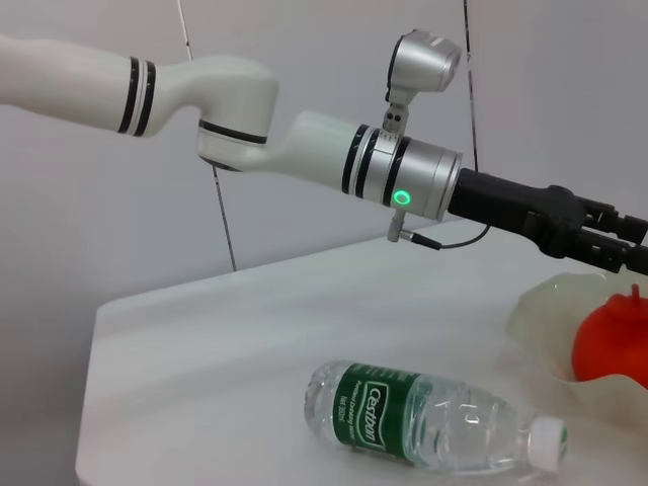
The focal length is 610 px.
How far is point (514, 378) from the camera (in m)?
0.522
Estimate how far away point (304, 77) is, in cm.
85.7
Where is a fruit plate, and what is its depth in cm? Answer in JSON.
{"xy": [548, 316], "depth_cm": 53.3}
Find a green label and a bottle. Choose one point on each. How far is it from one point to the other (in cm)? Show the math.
Green label: at (372, 394), depth ≈ 42.2 cm
Bottle: at (441, 424), depth ≈ 40.0 cm
Difference in the image plane ≈ 4.6 cm
Depth difference = 42.2 − 40.0 = 2.2 cm
Total distance = √(difference in the image plane² + depth difference²) = √(4.6² + 2.2²) = 5.1 cm
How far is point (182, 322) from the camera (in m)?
0.737
